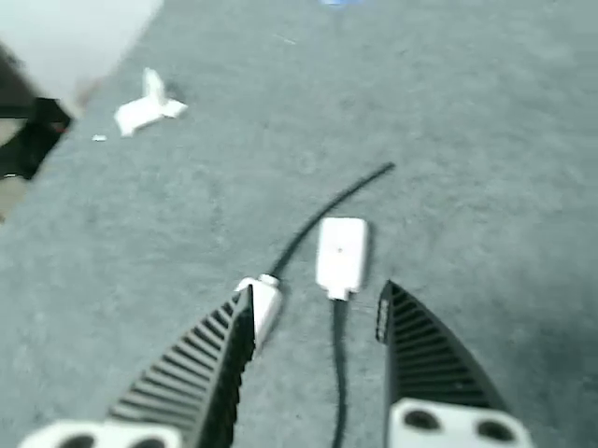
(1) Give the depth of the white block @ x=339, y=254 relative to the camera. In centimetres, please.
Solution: Maybe 28.2 centimetres.
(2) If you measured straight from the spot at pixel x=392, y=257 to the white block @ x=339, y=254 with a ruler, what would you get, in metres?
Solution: Somewhere around 0.039 metres.
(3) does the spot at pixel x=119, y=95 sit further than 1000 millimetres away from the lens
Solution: Nope
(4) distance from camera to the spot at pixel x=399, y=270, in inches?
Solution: The camera is 11.3 inches from the spot at pixel x=399, y=270.
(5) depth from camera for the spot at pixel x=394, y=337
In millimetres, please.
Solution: Somewhere near 102 millimetres.
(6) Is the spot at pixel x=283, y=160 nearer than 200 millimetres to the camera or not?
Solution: Nope
